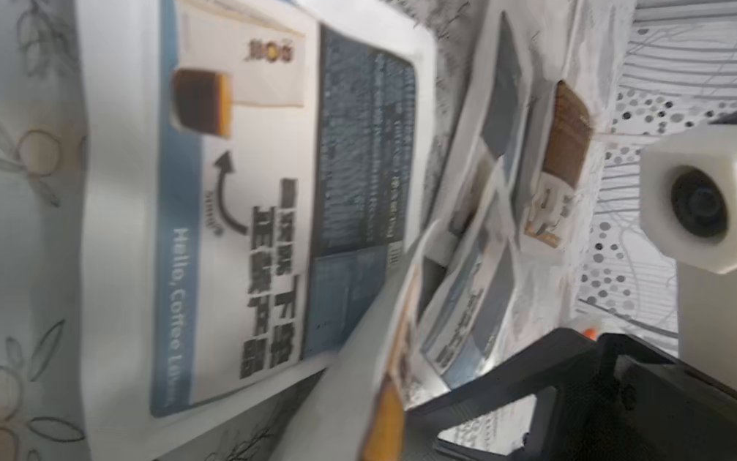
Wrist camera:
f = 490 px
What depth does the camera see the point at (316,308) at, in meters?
It's 0.125 m away.

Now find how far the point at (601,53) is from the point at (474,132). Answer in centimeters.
roughly 43.2 cm

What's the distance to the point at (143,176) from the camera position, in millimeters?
I'd estimate 82 mm.

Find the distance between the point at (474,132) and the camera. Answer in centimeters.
21.6 cm, roughly.

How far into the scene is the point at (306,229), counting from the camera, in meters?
The depth is 0.118 m.

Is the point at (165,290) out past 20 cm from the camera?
No.

